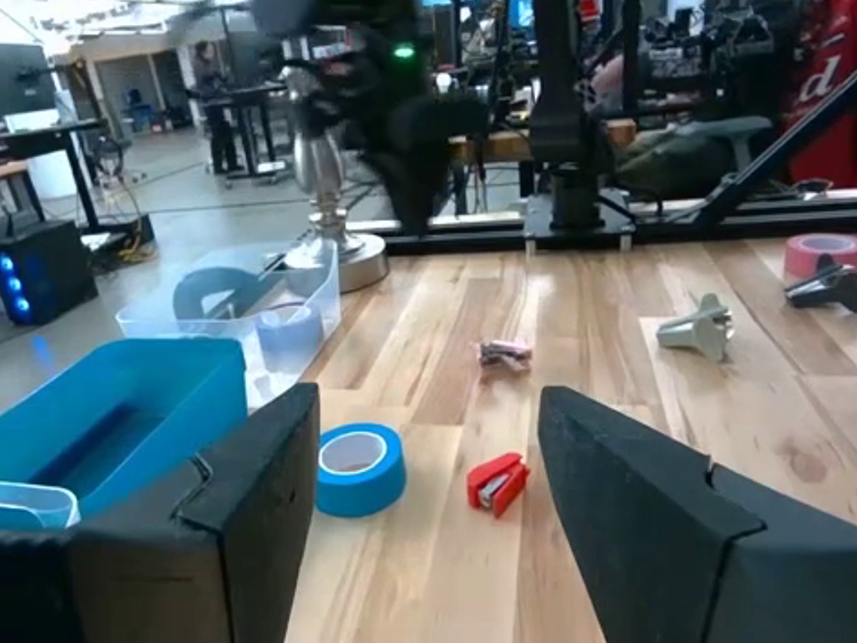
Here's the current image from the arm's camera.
Would 'it's to the left of the small red stapler at (x=495, y=479)' be a correct hint for locating the blue tape roll at (x=359, y=465) in this photo?
Yes
If a gripper meant to grasp the leftmost of the small red stapler at (x=495, y=479) or the blue tape roll at (x=359, y=465) in the image slipped onto the other one, which did it end up grasping?
The small red stapler
